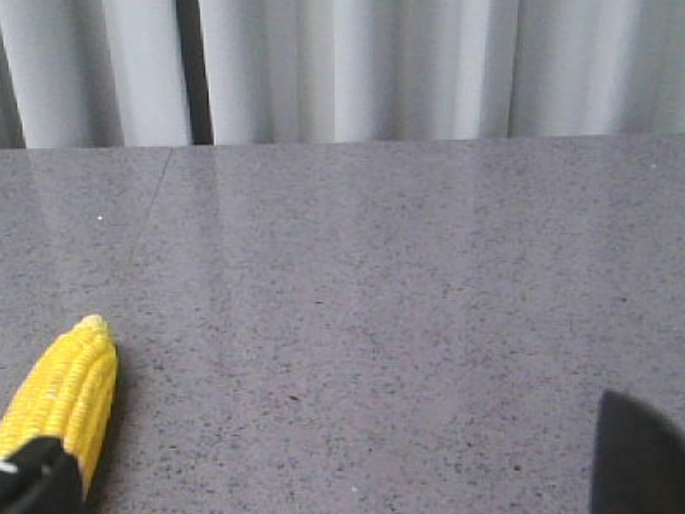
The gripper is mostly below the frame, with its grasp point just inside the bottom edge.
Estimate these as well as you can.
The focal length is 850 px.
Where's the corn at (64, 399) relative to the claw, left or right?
Left.

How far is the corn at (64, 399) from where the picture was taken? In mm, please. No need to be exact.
408 millimeters.

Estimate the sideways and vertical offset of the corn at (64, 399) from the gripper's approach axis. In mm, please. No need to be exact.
Left: 130 millimeters; down: 136 millimeters.

